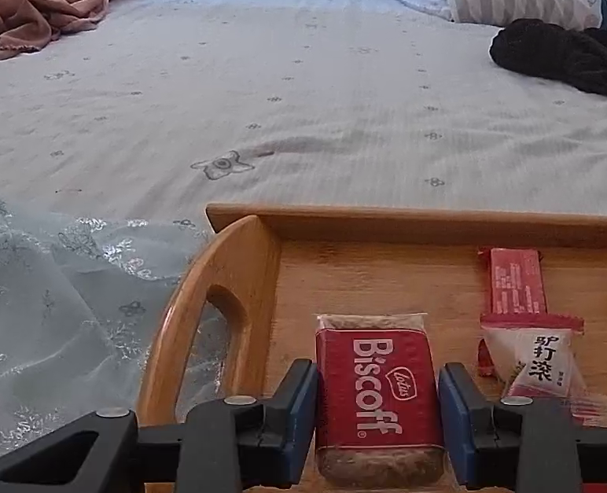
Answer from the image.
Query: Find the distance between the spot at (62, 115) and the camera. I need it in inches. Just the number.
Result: 21.5
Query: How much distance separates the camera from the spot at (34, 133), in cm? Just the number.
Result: 50.9
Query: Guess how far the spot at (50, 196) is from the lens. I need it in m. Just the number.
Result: 0.389
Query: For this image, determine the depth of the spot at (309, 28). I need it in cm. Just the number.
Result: 88.7
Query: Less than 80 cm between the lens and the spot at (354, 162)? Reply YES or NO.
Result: YES
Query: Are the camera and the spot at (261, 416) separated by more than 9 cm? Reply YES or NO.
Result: YES
